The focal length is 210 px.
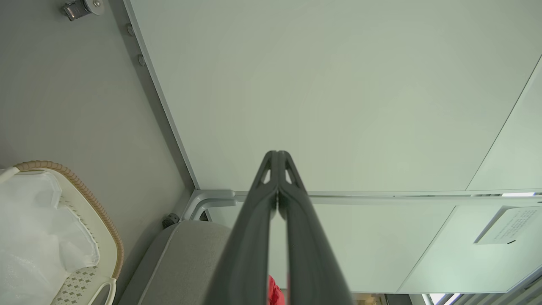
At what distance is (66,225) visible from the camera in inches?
14.90

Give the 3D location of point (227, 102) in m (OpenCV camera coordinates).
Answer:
(-0.146, -0.143, 0.690)

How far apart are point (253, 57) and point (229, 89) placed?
125 mm

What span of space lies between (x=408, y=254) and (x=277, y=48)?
1244 mm

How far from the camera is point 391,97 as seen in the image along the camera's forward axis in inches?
24.48

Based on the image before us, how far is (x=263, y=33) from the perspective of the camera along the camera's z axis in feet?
1.844

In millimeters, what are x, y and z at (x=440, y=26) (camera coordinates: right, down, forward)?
(424, -299, 500)

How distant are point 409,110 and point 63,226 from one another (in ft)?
3.000

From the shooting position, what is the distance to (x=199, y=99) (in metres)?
0.689

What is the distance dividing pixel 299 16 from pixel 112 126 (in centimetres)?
59.8

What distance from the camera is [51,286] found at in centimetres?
35.8

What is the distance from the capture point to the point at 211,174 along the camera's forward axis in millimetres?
890

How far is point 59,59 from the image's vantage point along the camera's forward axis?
435 mm

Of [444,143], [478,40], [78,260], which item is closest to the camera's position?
[78,260]

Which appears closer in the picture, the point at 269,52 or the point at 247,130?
the point at 269,52

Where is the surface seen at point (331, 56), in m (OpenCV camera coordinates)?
(0.168, -0.251, 0.579)

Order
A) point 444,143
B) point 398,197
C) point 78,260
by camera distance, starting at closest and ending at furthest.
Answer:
point 78,260
point 444,143
point 398,197

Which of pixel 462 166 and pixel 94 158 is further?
pixel 462 166

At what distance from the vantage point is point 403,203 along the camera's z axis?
2.851 ft

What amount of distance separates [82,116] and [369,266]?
1.497 metres

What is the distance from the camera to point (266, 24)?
1.799 feet

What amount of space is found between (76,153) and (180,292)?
438 millimetres

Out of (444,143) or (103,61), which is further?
(444,143)
